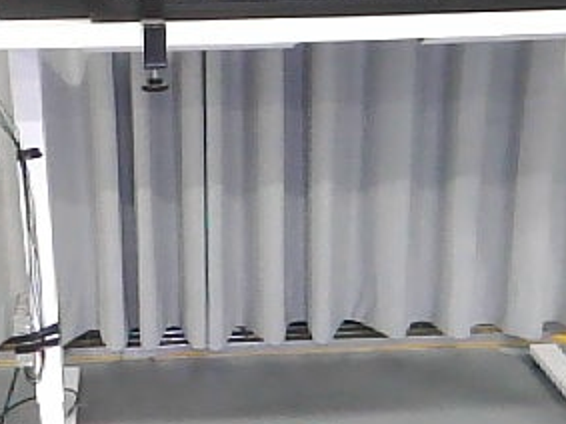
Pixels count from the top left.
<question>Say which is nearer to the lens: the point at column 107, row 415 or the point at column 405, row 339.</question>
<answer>the point at column 107, row 415</answer>
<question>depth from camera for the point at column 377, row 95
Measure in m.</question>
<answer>about 2.06 metres</answer>
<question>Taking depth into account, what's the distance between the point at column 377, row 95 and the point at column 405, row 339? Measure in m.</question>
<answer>about 0.56 metres</answer>
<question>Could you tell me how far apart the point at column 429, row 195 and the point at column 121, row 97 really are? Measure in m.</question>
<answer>about 0.70 metres</answer>
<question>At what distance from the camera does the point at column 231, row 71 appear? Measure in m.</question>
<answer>about 1.99 metres</answer>
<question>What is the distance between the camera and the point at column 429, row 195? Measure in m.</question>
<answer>about 2.18 metres</answer>
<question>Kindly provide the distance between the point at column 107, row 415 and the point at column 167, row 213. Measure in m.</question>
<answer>about 0.44 metres</answer>
